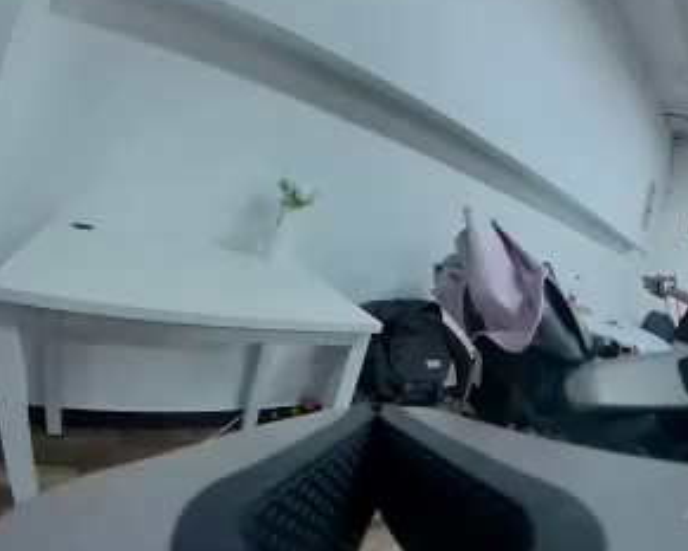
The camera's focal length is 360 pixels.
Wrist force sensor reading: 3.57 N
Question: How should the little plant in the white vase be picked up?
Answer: Gently, by the vase, keeping it upright

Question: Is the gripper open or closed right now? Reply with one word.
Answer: Closed

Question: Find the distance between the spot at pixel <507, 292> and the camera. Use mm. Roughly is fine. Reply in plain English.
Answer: Looks like 194 millimetres.

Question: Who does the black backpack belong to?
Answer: Can't tell from the photo

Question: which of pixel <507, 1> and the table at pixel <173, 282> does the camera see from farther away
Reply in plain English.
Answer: It would be pixel <507, 1>.

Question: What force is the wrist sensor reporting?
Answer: 3.57 N

